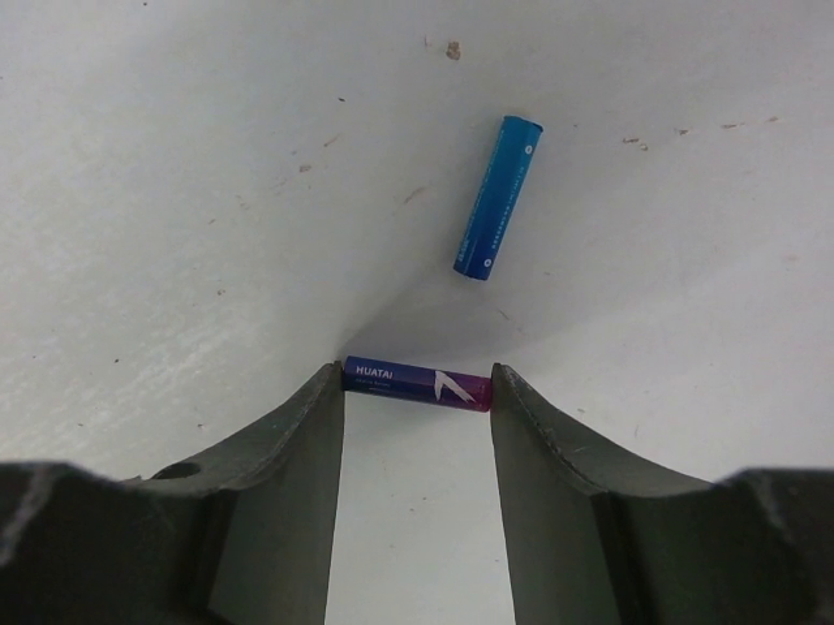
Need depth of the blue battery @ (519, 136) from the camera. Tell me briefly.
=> 5 inches.
